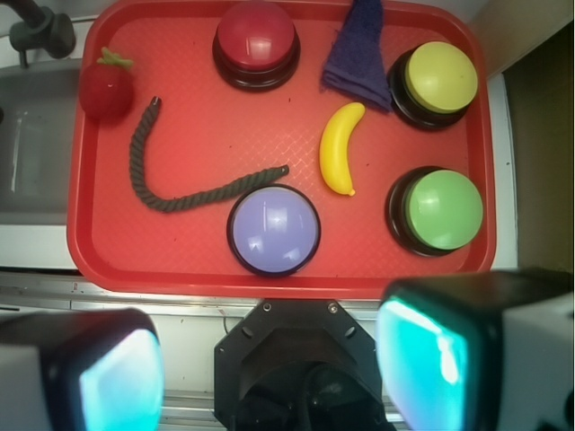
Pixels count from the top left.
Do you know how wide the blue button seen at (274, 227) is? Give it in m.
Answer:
It's about 0.080 metres across.
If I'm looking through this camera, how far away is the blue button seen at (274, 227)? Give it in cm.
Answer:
I'd estimate 25.3 centimetres.
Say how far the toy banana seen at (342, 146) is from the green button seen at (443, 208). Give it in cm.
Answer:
approx 10.3 centimetres
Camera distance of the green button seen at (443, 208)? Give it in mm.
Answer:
It's about 253 millimetres away.
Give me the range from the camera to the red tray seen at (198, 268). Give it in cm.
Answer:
Around 28.2 centimetres.
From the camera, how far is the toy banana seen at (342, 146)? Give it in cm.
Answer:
Depth: 26.8 centimetres.
